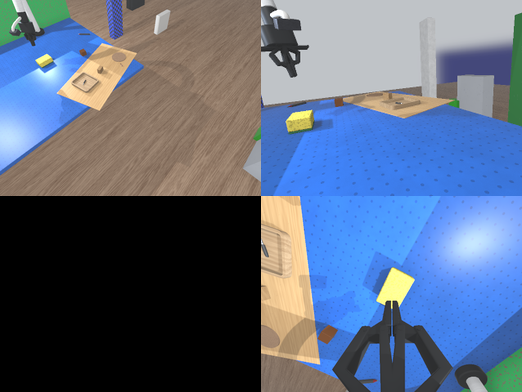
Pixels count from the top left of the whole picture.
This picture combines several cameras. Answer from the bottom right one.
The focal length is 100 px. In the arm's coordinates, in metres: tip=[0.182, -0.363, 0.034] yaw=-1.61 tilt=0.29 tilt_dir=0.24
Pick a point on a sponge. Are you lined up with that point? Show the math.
Sponge: pixel (395, 287)
Where the gripper would land: (395, 285)
Offset right in the picture ≈ 0.000 m
Offset up in the picture ≈ -0.004 m
Picture right, in the arm's axes = (cos(yaw), sin(yaw)) = (cos(-1.61), sin(-1.61)) = (-0.039, -0.999)
Picture up, in the arm's axes = (-sin(yaw), cos(yaw)) = (0.999, -0.039)
Move = offset right × picture right + offset up × picture up = 0.000 × (-0.039, -0.999) + (-0.004) × (0.999, -0.039) = (-0.004, 0.000) m
Goal = tip + move = (0.182, -0.363) + (-0.004, 0.000) = (0.178, -0.363) m
Distance to move = √((-0.004)² + 0.000²) = 0.004 m
Lined up (within 0.02 m)? 0.004 < 0.02, so yes
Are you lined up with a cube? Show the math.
Cube: pixel (327, 334)
Where the gripper would land: (395, 285)
Offset right in the picture ≈ -0.201 m
Offset up in the picture ≈ -0.153 m
Picture right, in the arm's axes = (cos(yaw), sin(yaw)) = (cos(-1.61), sin(-1.61)) = (-0.039, -0.999)
Picture up, in the arm's axes = (-sin(yaw), cos(yaw)) = (0.999, -0.039)
Move = offset right × picture right + offset up × picture up = -0.201 × (-0.039, -0.999) + (-0.153) × (0.999, -0.039) = (-0.145, 0.207) m
Goal = tip + move = (0.182, -0.363) + (-0.145, 0.207) = (0.037, -0.156) m
Distance to move = √((-0.145)² + 0.207²) = 0.253 m
Lined up (within 0.02 m)? 0.253 ≥ 0.02, so no
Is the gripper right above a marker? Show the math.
Marker: pixel (368, 380)
Where the gripper would land: (395, 285)
Offset right in the picture ≈ -0.105 m
Offset up in the picture ≈ -0.386 m
Picture right, in the arm's axes = (cos(yaw), sin(yaw)) = (cos(-1.61), sin(-1.61)) = (-0.039, -0.999)
Picture up, in the arm's axes = (-sin(yaw), cos(yaw)) = (0.999, -0.039)
Move = offset right × picture right + offset up × picture up = -0.105 × (-0.039, -0.999) + (-0.386) × (0.999, -0.039) = (-0.382, 0.120) m
Goal = tip + move = (0.182, -0.363) + (-0.382, 0.120) = (-0.200, -0.243) m
Distance to move = √((-0.382)² + 0.120²) = 0.400 m
Lined up (within 0.02 m)? 0.400 ≥ 0.02, so no
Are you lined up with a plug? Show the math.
Plug: pixel (264, 249)
Where the gripper would land: (395, 285)
Offset right in the picture ≈ -0.334 m
Offset up in the picture ≈ 0.084 m
Picture right, in the arm's axes = (cos(yaw), sin(yaw)) = (cos(-1.61), sin(-1.61)) = (-0.039, -0.999)
Picture up, in the arm's axes = (-sin(yaw), cos(yaw)) = (0.999, -0.039)
Move = offset right × picture right + offset up × picture up = -0.334 × (-0.039, -0.999) + 0.084 × (0.999, -0.039) = (0.097, 0.330) m
Goal = tip + move = (0.182, -0.363) + (0.097, 0.330) = (0.279, -0.033) m
Distance to move = √(0.097² + 0.330²) = 0.344 m
Lined up (within 0.02 m)? 0.344 ≥ 0.02, so no
